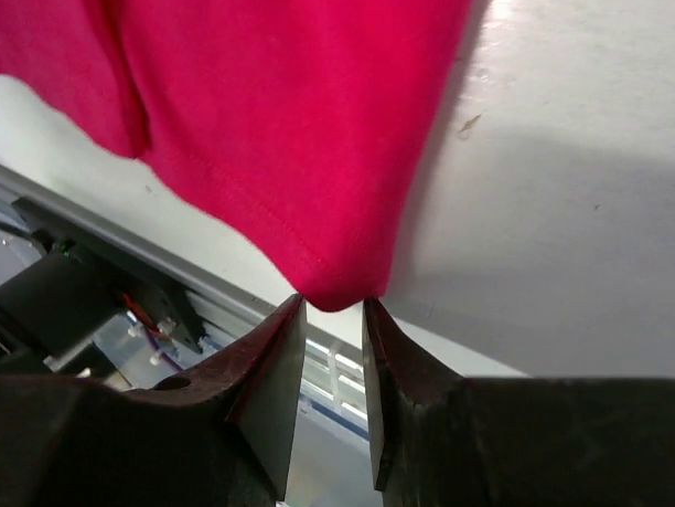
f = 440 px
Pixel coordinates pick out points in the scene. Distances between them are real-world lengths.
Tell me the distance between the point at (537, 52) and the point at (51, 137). Around 25.9 cm.
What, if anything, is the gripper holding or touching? The gripper's jaws are at the corner of a piece of cloth.
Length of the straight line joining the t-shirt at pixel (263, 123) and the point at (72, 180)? Looks like 19.9 cm.
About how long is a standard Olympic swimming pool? 50 metres
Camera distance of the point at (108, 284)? Estimated at 30.4 cm.
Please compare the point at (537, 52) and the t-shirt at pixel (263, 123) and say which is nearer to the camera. That's the point at (537, 52).
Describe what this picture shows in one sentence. A dark two-jawed gripper is at the corner of a bright pinkish-red piece of fabric lying on a white surface, with some black equipment and wires below the surface's edge.
